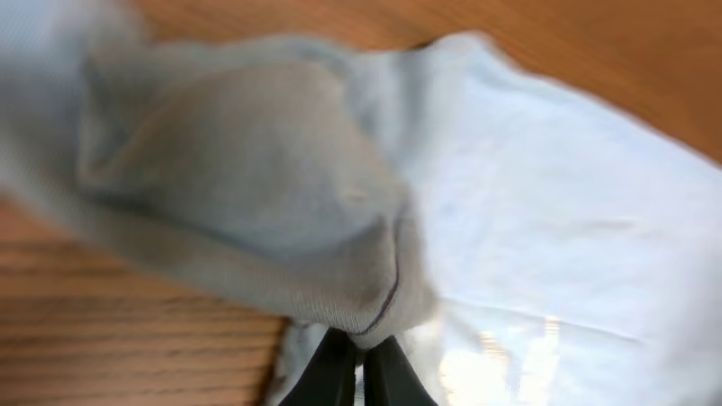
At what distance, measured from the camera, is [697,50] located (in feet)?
0.758

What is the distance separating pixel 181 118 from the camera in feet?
0.402

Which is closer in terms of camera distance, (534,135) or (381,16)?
(381,16)

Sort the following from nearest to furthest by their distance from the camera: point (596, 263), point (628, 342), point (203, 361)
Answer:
point (203, 361) < point (596, 263) < point (628, 342)

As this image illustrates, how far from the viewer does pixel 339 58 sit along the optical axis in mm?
145

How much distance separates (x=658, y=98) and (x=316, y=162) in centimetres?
22.2

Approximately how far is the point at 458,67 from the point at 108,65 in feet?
0.442

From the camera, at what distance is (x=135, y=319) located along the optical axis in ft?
0.423

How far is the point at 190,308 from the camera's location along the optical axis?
0.444 feet

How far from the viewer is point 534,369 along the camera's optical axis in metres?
0.211

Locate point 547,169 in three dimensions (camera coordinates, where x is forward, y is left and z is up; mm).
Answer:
(195, -99, 18)

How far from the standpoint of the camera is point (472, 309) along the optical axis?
187 mm

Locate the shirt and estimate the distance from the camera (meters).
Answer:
(542, 248), 0.201 meters

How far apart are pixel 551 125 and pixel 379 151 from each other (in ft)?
0.329

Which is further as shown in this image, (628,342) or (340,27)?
(628,342)

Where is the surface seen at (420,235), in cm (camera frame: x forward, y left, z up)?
(16.9, -2.7, -1.4)

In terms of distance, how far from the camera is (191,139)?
124 mm

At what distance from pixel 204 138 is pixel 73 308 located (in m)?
0.072
